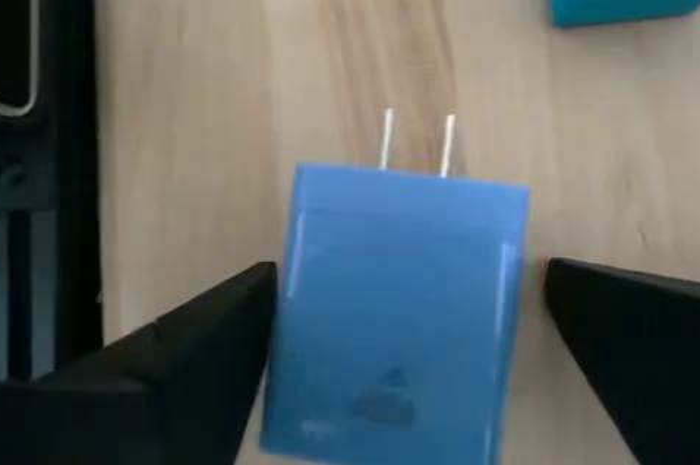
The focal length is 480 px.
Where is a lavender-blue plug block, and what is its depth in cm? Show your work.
Location: (403, 304)
Opposite edges: (279, 277), (518, 305)
Size in the image = √((518 − 279)² + (305 − 277)²) = 241 px
True size ≈ 4.3 cm
Distance from the camera = focal length × true size ÷ size in the image = 480 × 4.3 ÷ 241 = 8.6 cm
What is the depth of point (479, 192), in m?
0.086
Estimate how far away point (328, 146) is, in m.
0.116
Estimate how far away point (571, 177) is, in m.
0.109
